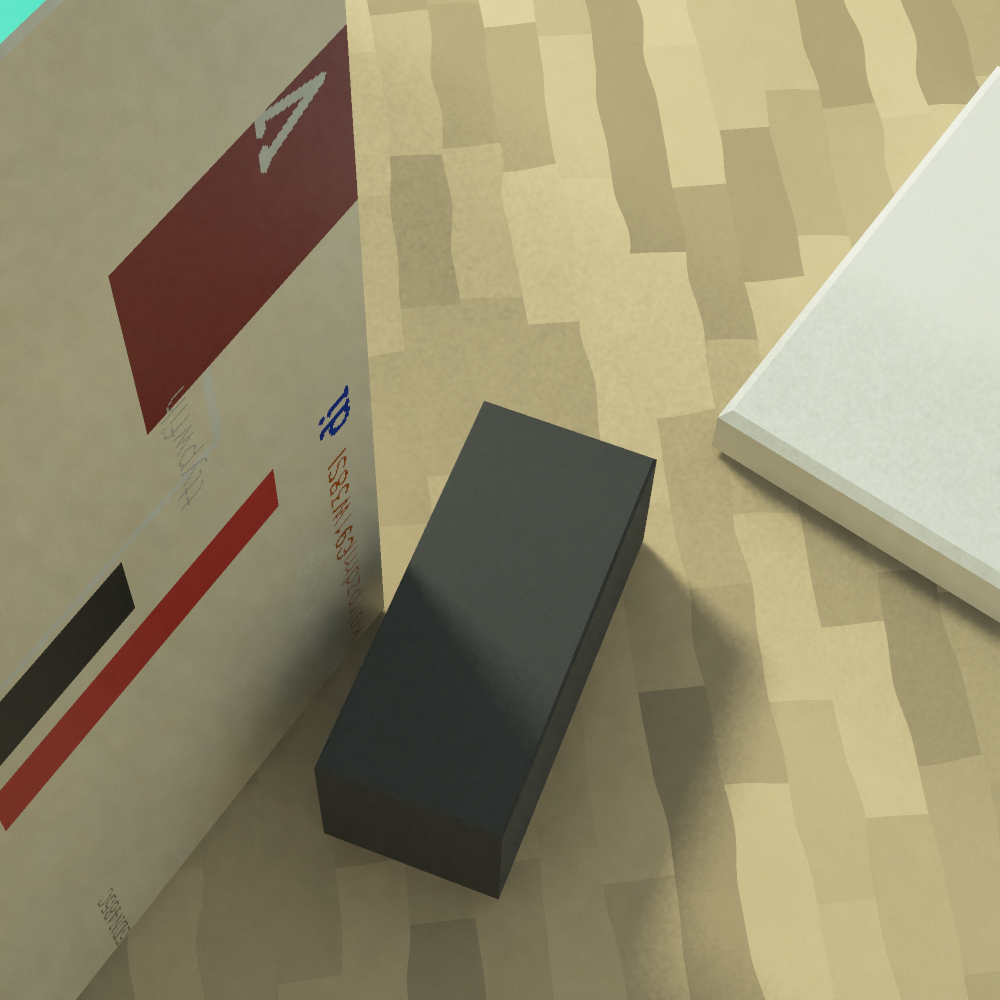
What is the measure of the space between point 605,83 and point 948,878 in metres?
0.194

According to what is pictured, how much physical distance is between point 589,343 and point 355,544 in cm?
9.0

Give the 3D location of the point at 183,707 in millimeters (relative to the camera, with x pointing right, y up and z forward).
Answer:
(-51, -33, 338)

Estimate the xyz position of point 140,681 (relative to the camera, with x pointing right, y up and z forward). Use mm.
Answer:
(-54, -27, 316)

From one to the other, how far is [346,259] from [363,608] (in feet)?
0.356

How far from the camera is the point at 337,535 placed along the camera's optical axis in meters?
0.359

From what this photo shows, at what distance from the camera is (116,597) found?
0.292 m

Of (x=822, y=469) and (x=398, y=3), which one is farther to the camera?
(x=398, y=3)

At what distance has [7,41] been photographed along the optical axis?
202 millimetres

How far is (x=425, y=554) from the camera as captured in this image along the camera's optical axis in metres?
0.375

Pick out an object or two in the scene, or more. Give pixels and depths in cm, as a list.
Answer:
- block [485, 650]: 36.6 cm

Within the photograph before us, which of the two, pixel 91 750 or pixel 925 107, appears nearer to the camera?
pixel 91 750

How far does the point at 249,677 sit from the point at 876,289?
0.156 meters

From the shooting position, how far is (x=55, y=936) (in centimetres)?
34.1

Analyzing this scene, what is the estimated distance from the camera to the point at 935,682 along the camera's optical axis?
40.1 cm

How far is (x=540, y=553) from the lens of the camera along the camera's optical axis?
0.376m

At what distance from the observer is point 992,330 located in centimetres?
42.2
